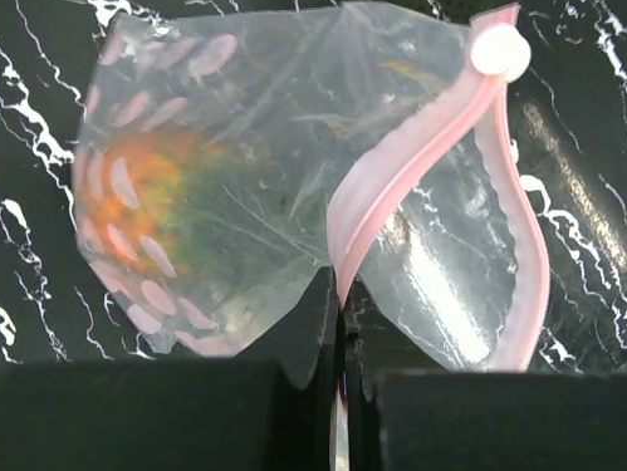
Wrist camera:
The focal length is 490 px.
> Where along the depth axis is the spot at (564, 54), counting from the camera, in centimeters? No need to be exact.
37
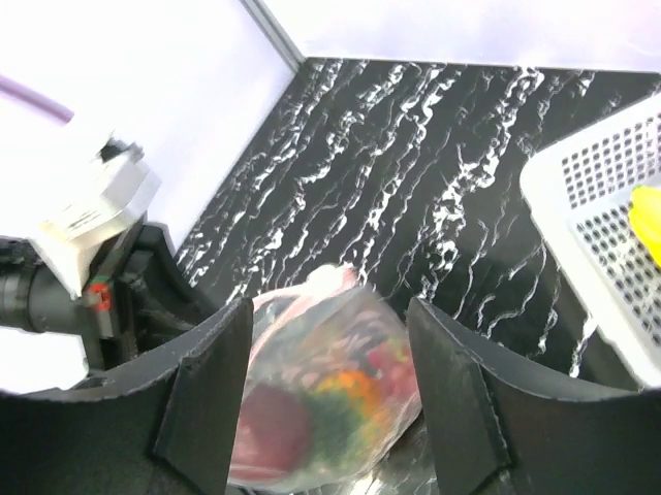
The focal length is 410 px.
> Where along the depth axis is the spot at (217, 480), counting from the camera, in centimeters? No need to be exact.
10
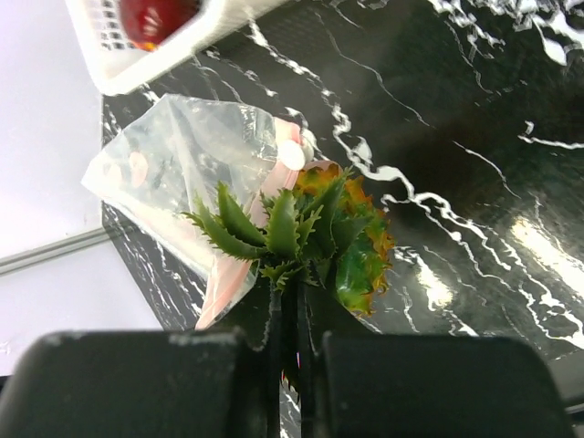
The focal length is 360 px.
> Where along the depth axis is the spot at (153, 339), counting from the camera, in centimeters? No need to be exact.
3
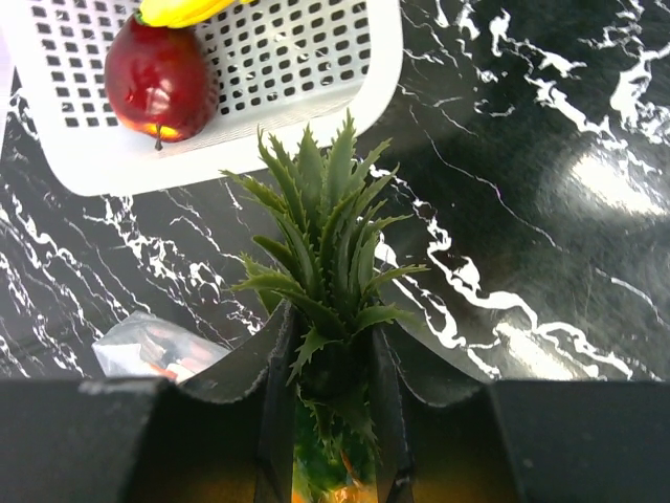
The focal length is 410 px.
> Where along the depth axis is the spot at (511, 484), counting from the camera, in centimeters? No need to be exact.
3
